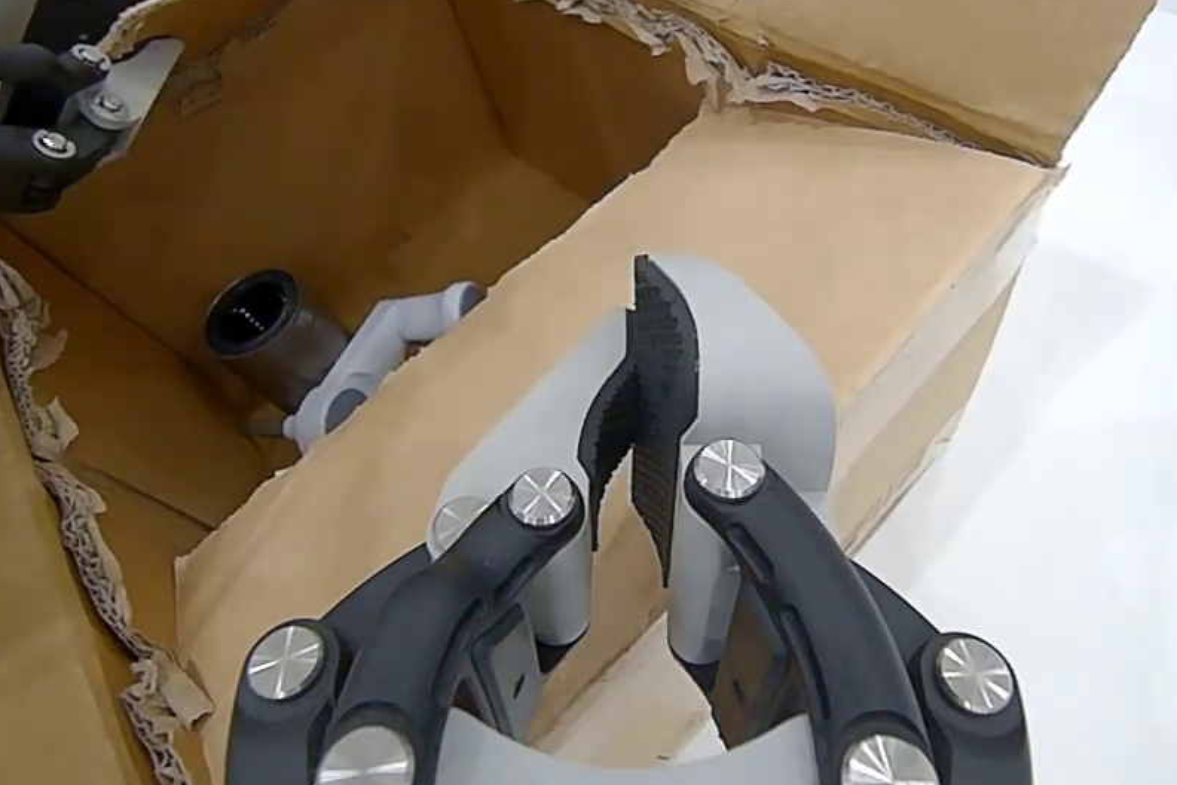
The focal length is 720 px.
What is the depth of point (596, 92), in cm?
30.4
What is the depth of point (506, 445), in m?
0.10
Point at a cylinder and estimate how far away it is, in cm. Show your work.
Position in the image: (290, 345)
Opposite edges: (238, 373), (305, 299)
Size in pixels = √((305 - 238)² + (373 - 299)²) = 100 px
Actual size ≈ 4.1 cm
Depth = focal length · actual size / size in pixels = 720 · 4.1 / 100 = 29.5 cm
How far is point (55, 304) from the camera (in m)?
0.25
